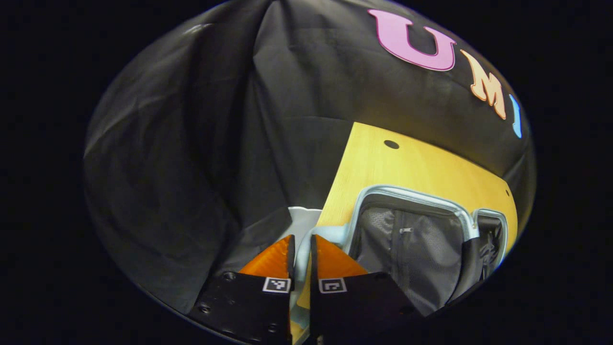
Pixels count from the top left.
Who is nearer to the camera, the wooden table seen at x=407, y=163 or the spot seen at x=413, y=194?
It's the spot seen at x=413, y=194.
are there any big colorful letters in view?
yes, there are a few colorful letters near the top right.
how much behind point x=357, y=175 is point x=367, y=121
That's about 196 millimeters.
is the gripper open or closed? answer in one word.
closed
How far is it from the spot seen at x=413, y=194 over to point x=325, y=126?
I'd say 463 millimeters.
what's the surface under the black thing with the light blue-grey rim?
it looks like a light wooden surface.
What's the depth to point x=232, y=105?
The camera is 401 millimeters from point x=232, y=105.
